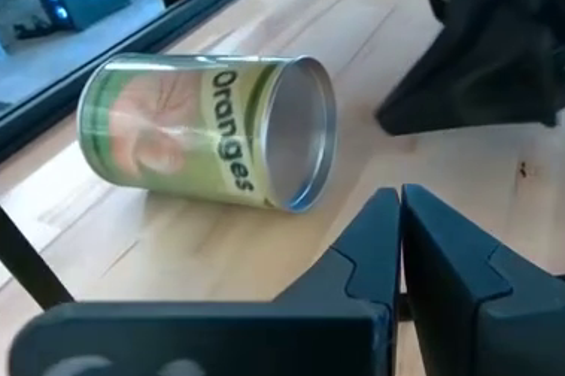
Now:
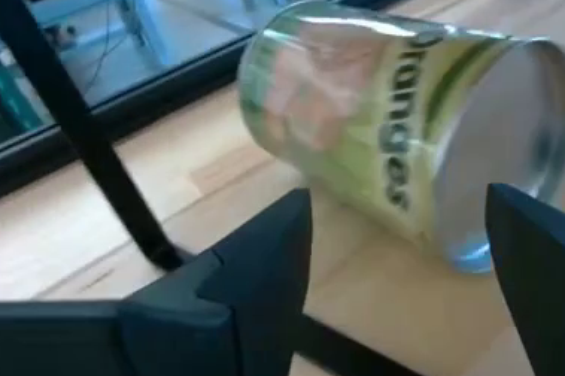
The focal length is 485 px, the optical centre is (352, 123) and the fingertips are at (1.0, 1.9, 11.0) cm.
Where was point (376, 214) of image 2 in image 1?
[230, 199]
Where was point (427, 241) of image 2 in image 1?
[270, 203]
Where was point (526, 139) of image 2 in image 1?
[310, 121]
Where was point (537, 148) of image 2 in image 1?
[316, 124]
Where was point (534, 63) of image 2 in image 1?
[304, 73]
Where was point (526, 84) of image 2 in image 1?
[303, 88]
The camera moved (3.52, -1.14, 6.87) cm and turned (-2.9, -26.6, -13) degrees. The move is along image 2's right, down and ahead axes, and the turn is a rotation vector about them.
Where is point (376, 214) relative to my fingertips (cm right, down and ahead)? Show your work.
Same point in image 1: (230, 199)
Lens distortion: small
Without the rotation = (230, 199) rotated by (2.9, 26.6, 13) degrees = (446, 170)
Shift in x = 446 - 376 = 70 px
Pixels from centre = 446 - 352 = 94 px
Depth = (focal length * move right - pixels from centre * move ahead) / shift = (485 * 3.52 - 94 * 6.87) / 70 = (1707.2 - 645.78) / 70 = 1061.42 / 70 = 15.2 cm
Right of the camera = (x - centre x) * depth / focal length = (376 - 352) * 15.2 / 485 = 0.8 cm
Down from the camera = (y - centre y) * depth / focal length = (214 - 123) * 15.2 / 485 = 2.9 cm
Offset = (right, down, depth) - fingertips = (0.8, 2.9, 15.2) - (1.0, 1.9, 11.0) = (-0.2, 1.0, 4.2) cm
Between the fingers? no
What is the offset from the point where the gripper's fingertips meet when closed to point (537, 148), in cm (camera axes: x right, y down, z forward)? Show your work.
Same point in image 1: (316, 124)
Lens distortion: small
Without the rotation = (316, 124) rotated by (2.9, 26.6, 13) degrees = (553, 117)
Shift in y = 117 - 148 = -31 px
Pixels from centre = 117 - 123 = -6 px
Depth = (focal length * move down - pixels from centre * move ahead) / shift = (485 * (-1.14) - (-6) * 6.87) / (-31) = (-552.9 - (-41.22)) / (-31) = -511.68 / (-31) = 16.5 cm
Right of the camera = (x - centre x) * depth / focal length = (537 - 352) * 16.5 / 485 = 6.3 cm
Down from the camera = (y - centre y) * depth / focal length = (148 - 123) * 16.5 / 485 = 0.9 cm
Offset = (right, down, depth) - fingertips = (6.3, 0.9, 16.5) - (1.0, 1.9, 11.0) = (5.3, -1.0, 5.5) cm
Between the fingers? no
